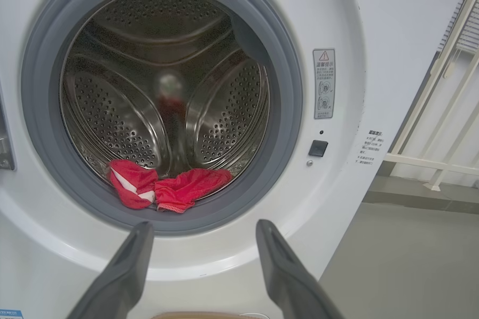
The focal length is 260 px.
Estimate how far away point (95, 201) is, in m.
0.360
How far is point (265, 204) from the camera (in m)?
0.392
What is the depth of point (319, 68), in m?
0.296
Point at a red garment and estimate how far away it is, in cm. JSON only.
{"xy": [195, 183], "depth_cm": 44.8}
